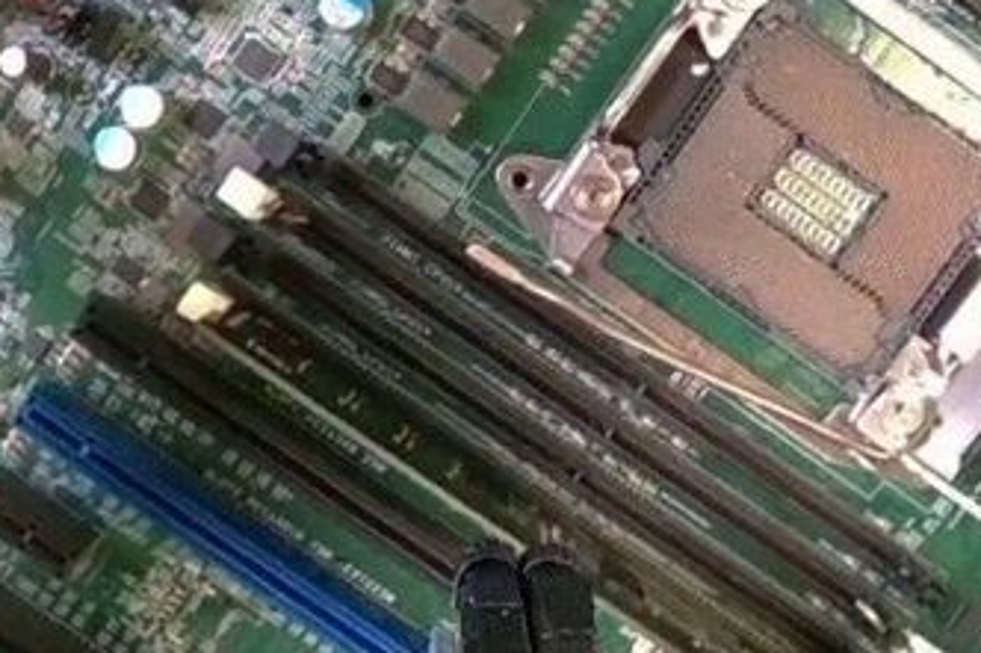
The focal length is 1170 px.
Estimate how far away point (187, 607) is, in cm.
23.0
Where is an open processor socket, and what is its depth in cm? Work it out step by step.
Pixel: (819, 190)
Edge pixels: (739, 311), (938, 29)
Apparent size = √((938 - 739)² + (311 - 29)²) = 345 px
Physical size ≈ 6.4 cm
Depth = focal length · physical size / apparent size = 1170 · 6.4 / 345 = 21.7 cm
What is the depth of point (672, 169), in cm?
21.5
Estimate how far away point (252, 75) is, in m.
0.220
